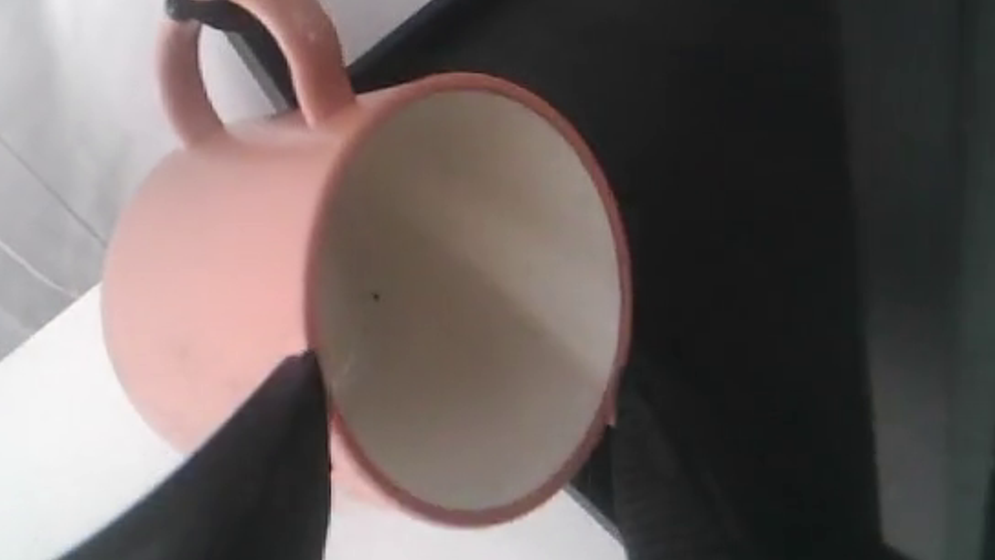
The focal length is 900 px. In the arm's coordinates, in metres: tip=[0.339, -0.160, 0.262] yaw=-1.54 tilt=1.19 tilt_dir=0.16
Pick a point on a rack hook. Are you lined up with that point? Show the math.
Rack hook: pixel (183, 10)
Where the gripper would land if it went straight down: below the image
Offset right in the image ~ -0.045 m
Offset up in the image ~ 0.077 m
Image right, in the arm's axes = (cos(yaw), sin(yaw)) = (cos(-1.54), sin(-1.54)) = (0.031, -1.000)
Image up, in the arm's axes = (-sin(yaw), cos(yaw)) = (1.000, 0.031)
Move = offset right * image right + offset up * image up = -0.045 * (0.031, -1.000) + 0.077 * (1.000, 0.031) = (0.076, 0.047) m
New position = tip + move = (0.339, -0.160) + (0.076, 0.047) = (0.415, -0.113) m
Length of the move = sqrt(0.076**2 + 0.047**2) = 0.089 m
Lined up (within 0.02 m)? 0.089 >= 0.02, so no
